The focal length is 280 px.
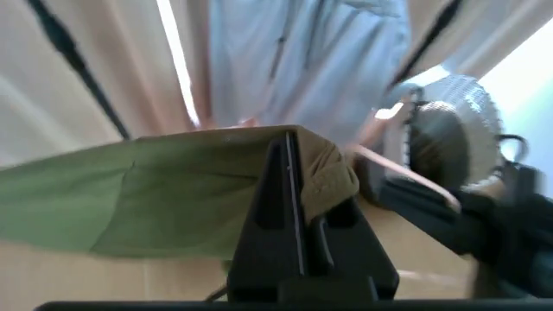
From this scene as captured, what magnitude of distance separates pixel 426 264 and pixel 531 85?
0.86 m

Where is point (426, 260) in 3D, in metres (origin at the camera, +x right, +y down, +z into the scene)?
(0.615, 0.426, 1.133)

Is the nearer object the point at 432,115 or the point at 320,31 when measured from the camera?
the point at 320,31

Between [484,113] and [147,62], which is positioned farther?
[484,113]

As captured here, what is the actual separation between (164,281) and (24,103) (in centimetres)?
73.0

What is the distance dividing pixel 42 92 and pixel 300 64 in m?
0.68

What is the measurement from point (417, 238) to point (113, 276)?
3.947 ft

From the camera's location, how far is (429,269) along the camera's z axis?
111.9cm

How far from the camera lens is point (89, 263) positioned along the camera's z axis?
1.03 metres

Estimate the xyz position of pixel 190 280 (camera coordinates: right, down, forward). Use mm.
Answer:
(-312, 467, 1047)

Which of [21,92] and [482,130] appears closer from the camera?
[21,92]

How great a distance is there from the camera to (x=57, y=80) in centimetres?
72.4

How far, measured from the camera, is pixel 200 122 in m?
1.03

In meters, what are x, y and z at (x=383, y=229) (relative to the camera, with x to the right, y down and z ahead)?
(0.447, 0.305, 1.157)

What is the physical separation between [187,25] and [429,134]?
97.4 centimetres

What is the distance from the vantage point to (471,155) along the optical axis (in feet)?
3.36

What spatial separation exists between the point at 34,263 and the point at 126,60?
35.49 inches

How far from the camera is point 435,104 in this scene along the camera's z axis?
1035 millimetres

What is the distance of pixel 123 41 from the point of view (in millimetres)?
612

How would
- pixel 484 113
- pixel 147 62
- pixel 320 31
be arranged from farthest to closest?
pixel 484 113, pixel 147 62, pixel 320 31

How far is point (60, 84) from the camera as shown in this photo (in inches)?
28.99

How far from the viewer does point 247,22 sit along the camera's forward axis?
1.773ft

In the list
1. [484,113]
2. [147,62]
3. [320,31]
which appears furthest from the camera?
[484,113]
